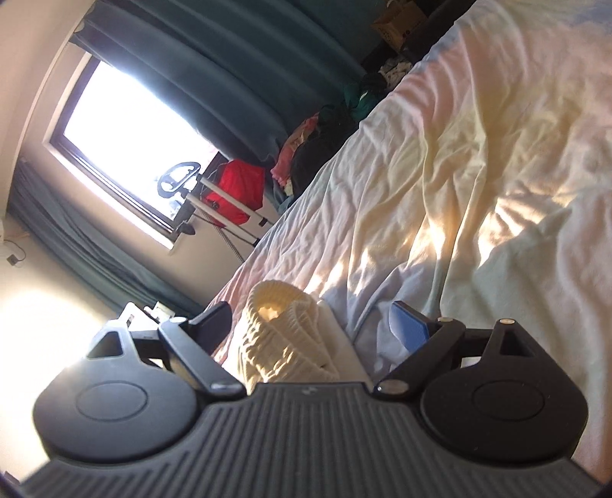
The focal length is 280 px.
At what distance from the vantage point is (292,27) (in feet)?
4.551

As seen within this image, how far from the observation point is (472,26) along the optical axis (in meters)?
0.475

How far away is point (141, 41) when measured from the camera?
1.237m

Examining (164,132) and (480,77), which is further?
(164,132)

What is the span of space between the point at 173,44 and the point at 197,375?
1919mm

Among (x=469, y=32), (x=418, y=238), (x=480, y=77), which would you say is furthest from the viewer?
(x=469, y=32)

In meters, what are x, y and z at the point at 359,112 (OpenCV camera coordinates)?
(0.215, -0.564, 1.178)

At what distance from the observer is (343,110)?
1246 millimetres

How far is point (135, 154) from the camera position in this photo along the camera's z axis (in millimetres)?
1748

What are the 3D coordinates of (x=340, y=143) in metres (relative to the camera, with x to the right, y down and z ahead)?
(0.128, -0.415, 1.186)

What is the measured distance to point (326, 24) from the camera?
140.5 cm

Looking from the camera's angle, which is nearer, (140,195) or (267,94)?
(267,94)

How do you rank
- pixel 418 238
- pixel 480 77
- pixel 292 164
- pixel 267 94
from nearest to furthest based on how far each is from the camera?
pixel 418 238, pixel 480 77, pixel 292 164, pixel 267 94

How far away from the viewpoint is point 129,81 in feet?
4.935

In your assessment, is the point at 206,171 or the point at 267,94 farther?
the point at 206,171

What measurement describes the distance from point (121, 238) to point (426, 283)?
2224 millimetres

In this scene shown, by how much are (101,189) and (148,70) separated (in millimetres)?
976

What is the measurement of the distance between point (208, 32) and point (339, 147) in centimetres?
115.1

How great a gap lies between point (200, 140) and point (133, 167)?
589mm

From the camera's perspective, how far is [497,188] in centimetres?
26.0

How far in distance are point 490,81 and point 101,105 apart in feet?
7.720

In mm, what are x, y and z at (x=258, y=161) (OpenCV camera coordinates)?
(-319, -462, 1650)

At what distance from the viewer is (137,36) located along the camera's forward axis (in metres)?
1.215
